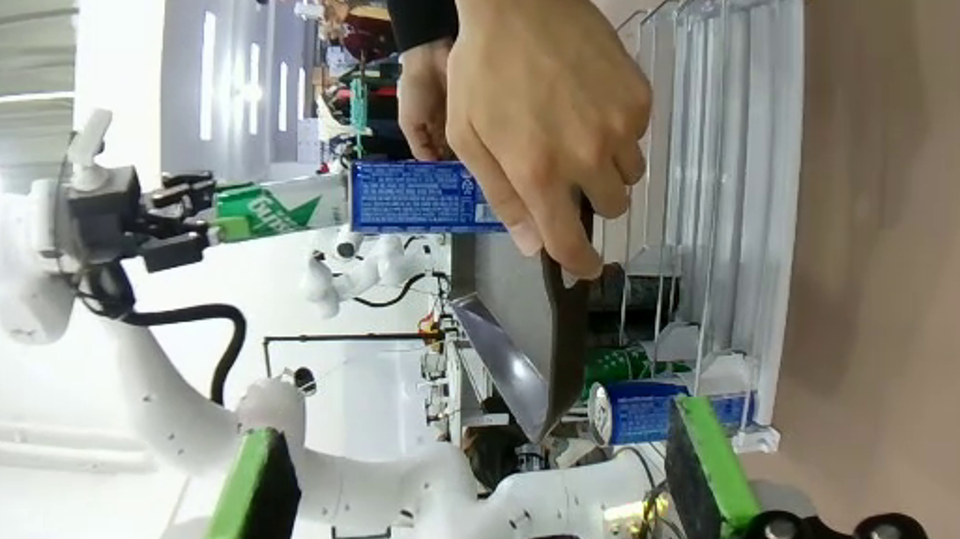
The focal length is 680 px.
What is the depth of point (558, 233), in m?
0.35
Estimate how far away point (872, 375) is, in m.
0.40
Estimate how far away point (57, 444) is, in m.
3.74
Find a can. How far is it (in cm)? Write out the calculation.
Position in the image: (629, 410)
Opposite edges: (636, 382), (641, 442)
Size in pixels = sqrt((641 - 636)^2 + (442 - 382)^2) = 60 px
True size: about 4.7 cm
Depth = focal length * true size / size in pixels = 680 * 4.7 / 60 = 53.3 cm
